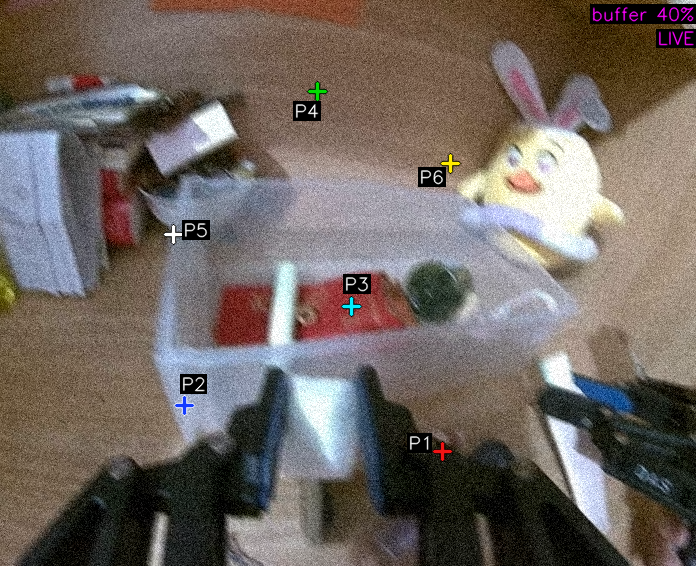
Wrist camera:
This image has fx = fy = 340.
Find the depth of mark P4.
Depth: 316 millimeters.
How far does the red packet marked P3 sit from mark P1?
Straight line: 158 millimeters.
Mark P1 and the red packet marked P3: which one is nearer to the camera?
Mark P1 is nearer.
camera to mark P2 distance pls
I'd say 130 millimeters.
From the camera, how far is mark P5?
It's 165 millimeters away.
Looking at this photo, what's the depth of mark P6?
The camera is 418 millimeters from mark P6.
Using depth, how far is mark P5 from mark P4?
Close to 239 millimeters.
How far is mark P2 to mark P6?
I'd say 413 millimeters.
